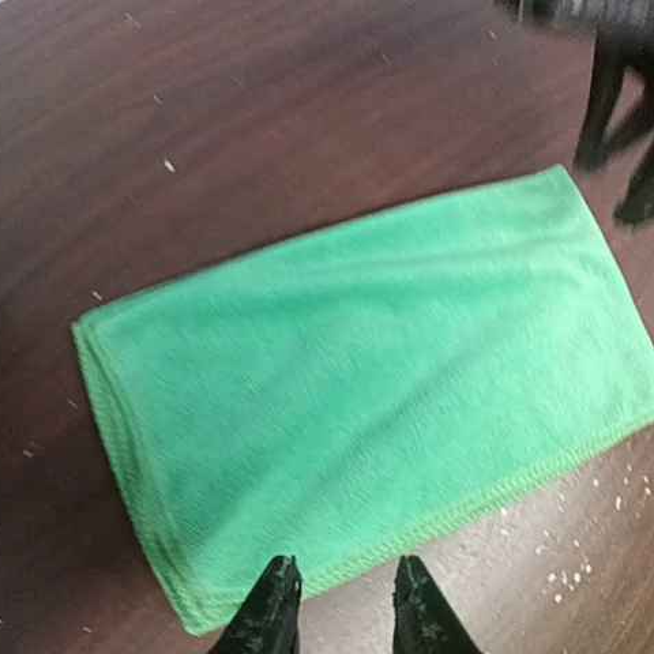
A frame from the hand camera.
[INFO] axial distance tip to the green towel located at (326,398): 4.2 in.
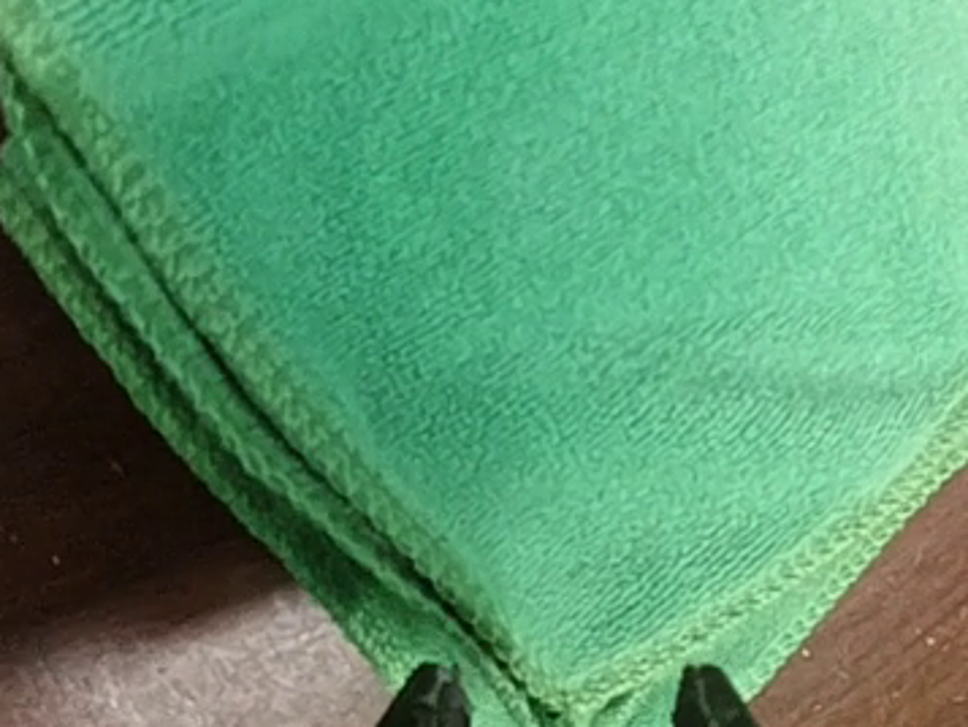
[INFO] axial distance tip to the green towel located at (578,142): 2.3 in.
